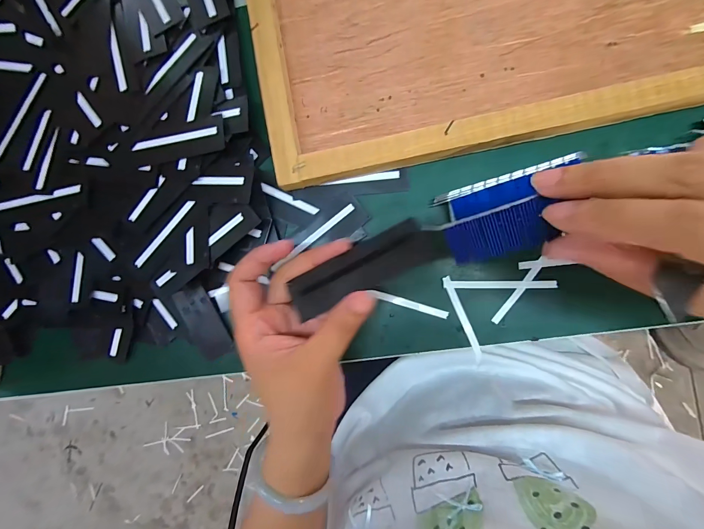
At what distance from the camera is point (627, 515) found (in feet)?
0.597

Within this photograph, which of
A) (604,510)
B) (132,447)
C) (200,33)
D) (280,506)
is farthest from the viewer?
(132,447)

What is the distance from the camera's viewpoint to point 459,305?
0.808 ft

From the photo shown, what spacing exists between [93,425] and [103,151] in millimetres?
1346

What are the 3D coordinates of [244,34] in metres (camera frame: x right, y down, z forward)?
(-0.085, -0.181, 0.259)

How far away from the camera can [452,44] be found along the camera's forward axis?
245mm

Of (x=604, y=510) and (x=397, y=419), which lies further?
(x=397, y=419)

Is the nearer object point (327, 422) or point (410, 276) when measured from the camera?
point (327, 422)

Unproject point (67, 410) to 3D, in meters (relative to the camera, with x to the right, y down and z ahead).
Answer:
(-0.998, 0.510, 1.153)

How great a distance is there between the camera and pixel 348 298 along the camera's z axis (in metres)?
0.192

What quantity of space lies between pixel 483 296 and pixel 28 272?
35.9 centimetres

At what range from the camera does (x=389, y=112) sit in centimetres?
25.1

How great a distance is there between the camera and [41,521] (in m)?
1.209

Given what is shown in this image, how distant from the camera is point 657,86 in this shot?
213mm

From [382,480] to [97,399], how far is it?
51.60 inches

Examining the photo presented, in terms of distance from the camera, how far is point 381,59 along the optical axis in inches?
9.86

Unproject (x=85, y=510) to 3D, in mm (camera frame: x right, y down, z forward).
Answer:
(-975, 900, 1205)

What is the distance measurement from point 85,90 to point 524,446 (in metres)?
0.445

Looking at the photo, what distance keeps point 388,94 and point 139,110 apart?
0.634 feet

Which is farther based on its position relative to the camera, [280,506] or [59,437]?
[59,437]

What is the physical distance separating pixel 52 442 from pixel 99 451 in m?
0.186

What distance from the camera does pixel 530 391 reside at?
306mm

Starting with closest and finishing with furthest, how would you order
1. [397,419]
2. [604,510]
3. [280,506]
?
[604,510] → [280,506] → [397,419]
